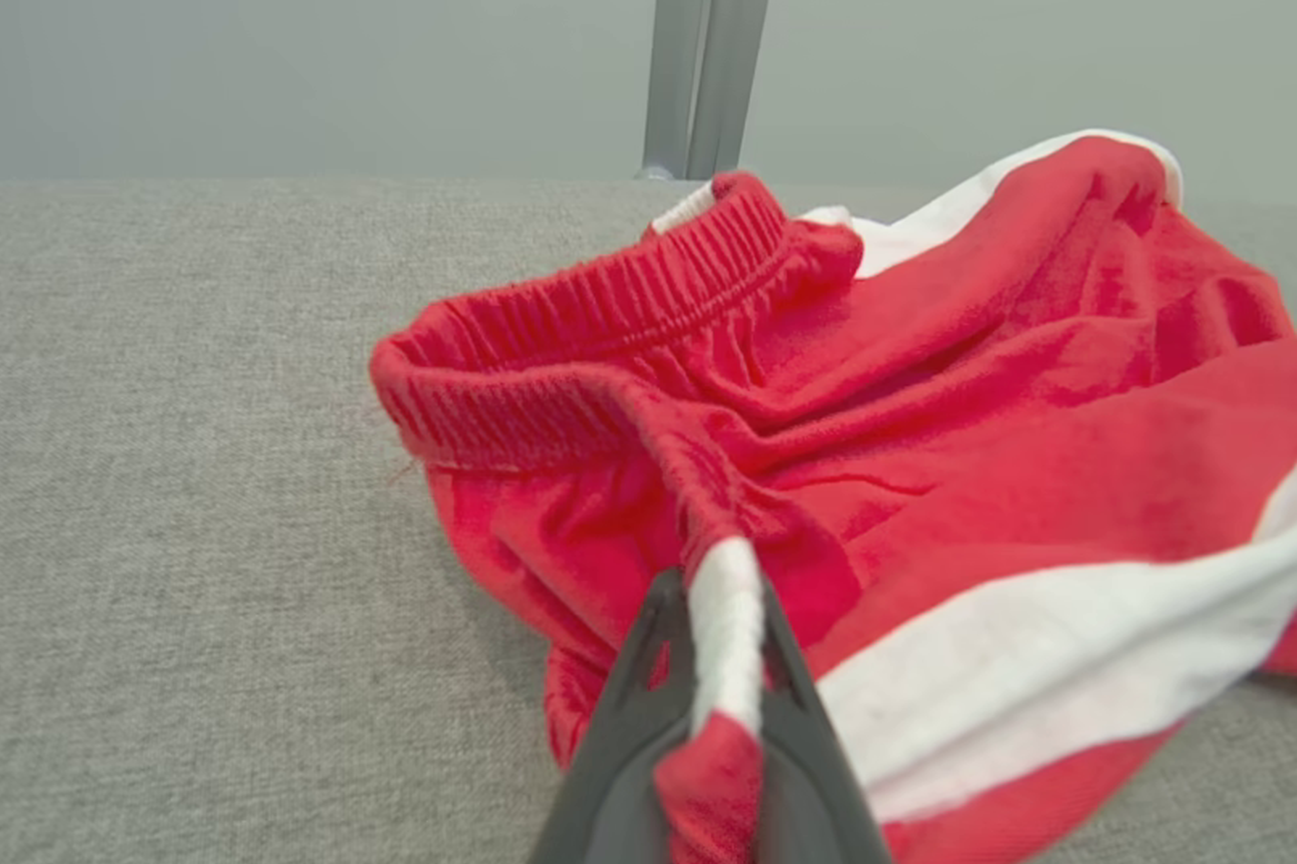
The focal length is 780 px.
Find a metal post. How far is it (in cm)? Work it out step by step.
Position in the image: (715, 82)
Opposite edges: (649, 82), (750, 91)
Apparent size = √((750 − 649)² + (91 − 82)²) = 101 px
Physical size ≈ 7.3 cm
Depth = focal length × physical size / apparent size = 780 × 7.3 / 101 = 56.4 cm
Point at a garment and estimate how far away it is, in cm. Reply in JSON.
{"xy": [1024, 399], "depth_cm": 18.4}
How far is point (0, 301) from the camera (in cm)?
19.6
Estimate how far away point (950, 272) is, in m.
0.201
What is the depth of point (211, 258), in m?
0.220
